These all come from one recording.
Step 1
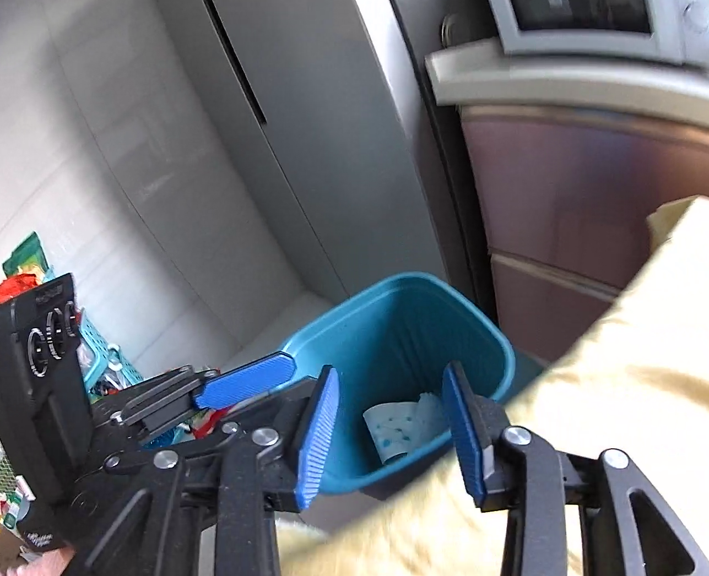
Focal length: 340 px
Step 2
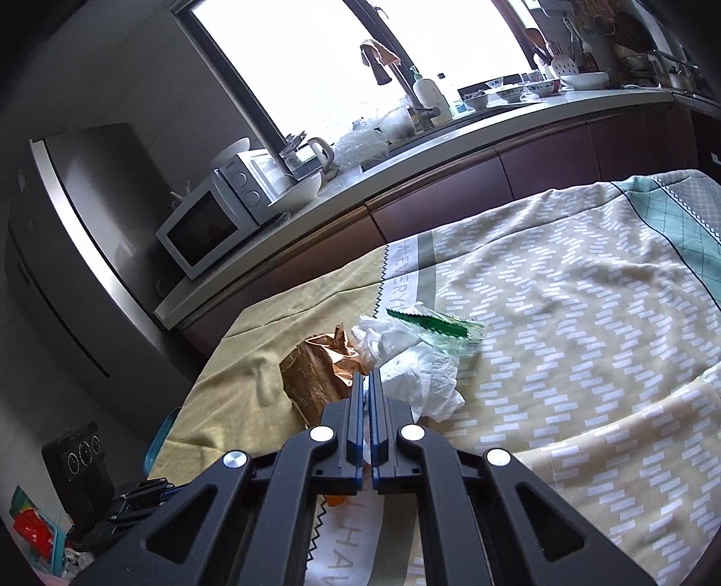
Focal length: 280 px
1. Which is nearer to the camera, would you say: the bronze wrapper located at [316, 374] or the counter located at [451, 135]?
The bronze wrapper.
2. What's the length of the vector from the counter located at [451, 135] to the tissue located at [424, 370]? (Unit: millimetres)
599 mm.
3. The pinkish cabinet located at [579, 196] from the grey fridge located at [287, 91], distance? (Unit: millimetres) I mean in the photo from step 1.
634 mm.
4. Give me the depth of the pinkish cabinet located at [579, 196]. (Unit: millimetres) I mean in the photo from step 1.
435 mm.
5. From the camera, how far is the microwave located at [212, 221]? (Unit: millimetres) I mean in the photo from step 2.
782 mm.
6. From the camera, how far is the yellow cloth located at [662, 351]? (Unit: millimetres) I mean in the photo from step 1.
133 mm.
